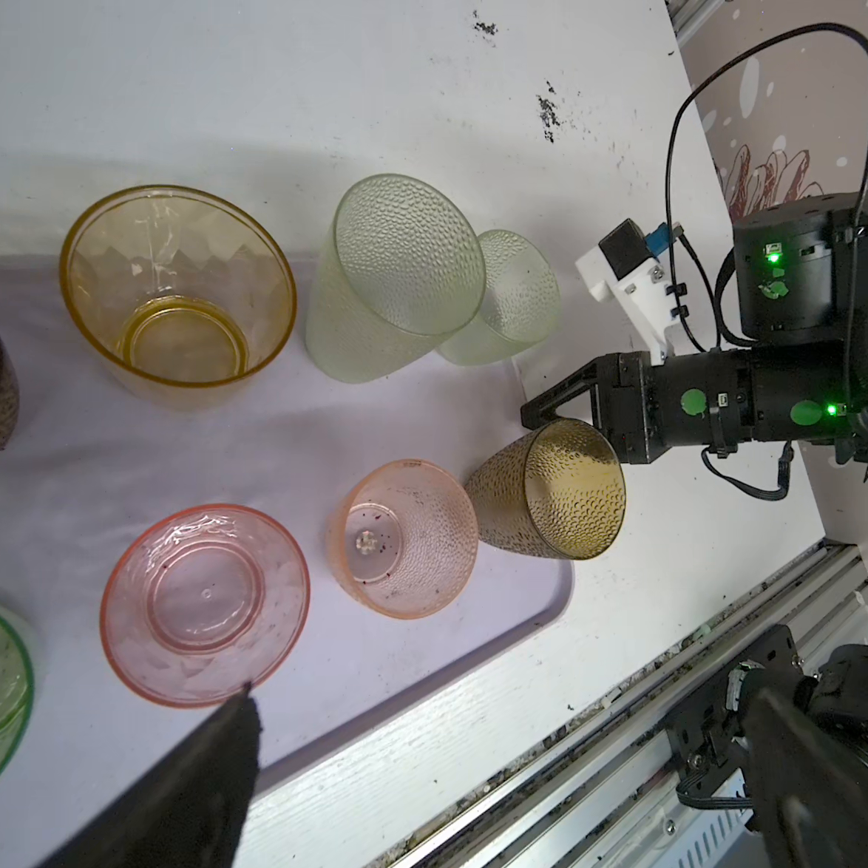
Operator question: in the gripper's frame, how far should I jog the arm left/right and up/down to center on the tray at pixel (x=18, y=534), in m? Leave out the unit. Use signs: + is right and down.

(-0.222, 0.055)

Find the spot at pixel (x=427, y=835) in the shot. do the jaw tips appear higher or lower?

higher

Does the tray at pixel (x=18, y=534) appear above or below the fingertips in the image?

above

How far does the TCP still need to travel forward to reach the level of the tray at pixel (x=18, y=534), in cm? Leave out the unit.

12.8

